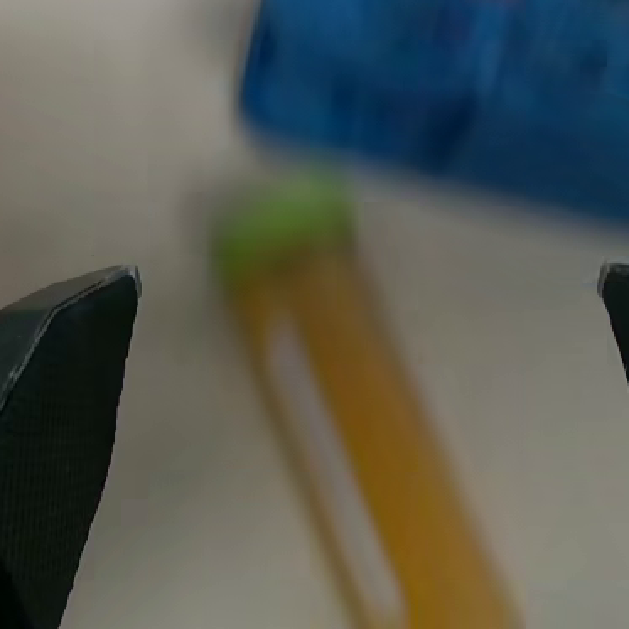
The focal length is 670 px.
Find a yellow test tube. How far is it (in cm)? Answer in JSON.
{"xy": [402, 537], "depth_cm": 15.0}
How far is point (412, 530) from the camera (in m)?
0.151
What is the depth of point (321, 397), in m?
0.157
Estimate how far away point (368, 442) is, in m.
0.156
